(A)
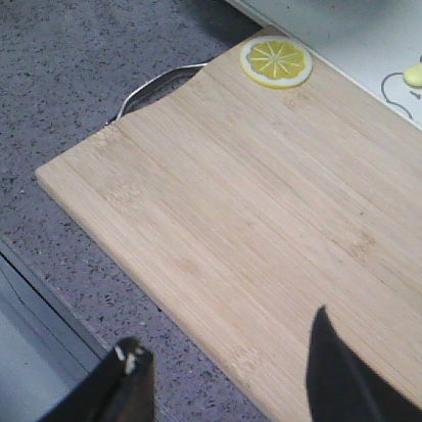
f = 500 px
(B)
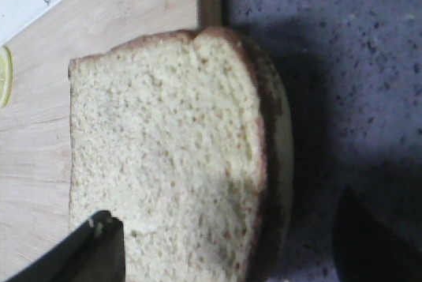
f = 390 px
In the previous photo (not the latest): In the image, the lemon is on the right.
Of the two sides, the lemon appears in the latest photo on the left.
